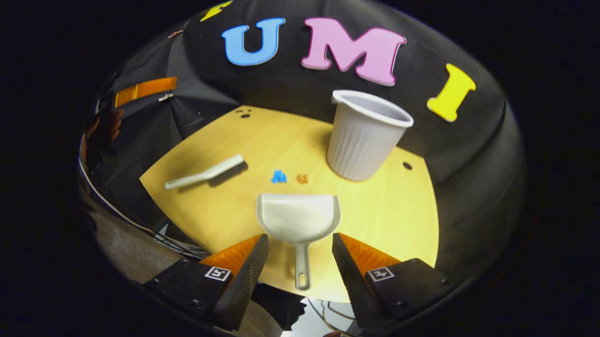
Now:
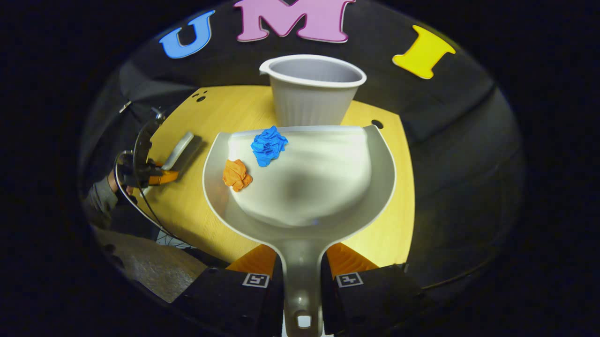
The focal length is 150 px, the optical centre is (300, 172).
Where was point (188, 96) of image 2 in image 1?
[231, 110]
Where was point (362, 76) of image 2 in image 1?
[409, 119]
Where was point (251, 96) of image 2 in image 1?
[297, 125]
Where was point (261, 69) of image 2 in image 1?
[335, 97]
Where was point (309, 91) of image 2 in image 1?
[378, 127]
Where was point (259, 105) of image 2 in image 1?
[307, 136]
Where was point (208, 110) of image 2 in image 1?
[253, 129]
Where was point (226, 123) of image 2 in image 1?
[275, 144]
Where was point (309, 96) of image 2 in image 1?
[376, 131]
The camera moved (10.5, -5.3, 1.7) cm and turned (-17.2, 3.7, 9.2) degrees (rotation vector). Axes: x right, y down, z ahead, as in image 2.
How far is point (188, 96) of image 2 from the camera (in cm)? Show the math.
In image 1: (231, 110)
Lens distortion: too large to triangulate
Estimated depth ≈ 57.5 cm
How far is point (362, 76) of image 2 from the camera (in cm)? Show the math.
In image 1: (409, 119)
Lens distortion: too large to triangulate
Estimated depth ≈ 22.3 cm
